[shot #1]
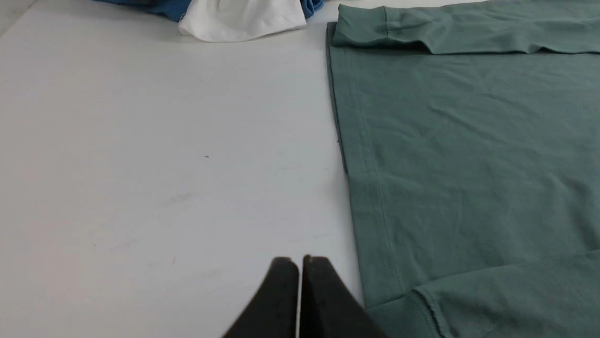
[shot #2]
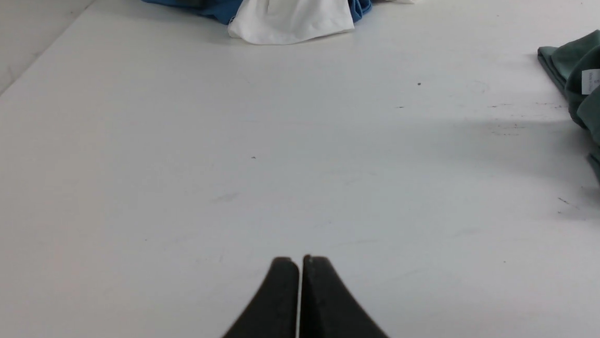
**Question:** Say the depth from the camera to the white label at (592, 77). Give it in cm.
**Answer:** 34.8

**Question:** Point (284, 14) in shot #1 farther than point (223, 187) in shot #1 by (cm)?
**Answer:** 19.9

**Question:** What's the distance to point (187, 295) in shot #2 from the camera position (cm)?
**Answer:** 27.5

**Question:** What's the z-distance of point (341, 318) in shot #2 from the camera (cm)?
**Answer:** 8.5

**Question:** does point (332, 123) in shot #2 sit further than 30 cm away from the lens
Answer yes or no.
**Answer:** yes

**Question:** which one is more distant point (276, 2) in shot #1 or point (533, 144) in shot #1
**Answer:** point (276, 2) in shot #1

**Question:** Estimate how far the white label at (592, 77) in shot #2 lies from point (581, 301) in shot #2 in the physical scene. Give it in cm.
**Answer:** 17.3

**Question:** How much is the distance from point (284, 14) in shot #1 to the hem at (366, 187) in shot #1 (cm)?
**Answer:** 28.7

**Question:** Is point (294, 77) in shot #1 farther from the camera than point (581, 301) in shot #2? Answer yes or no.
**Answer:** yes

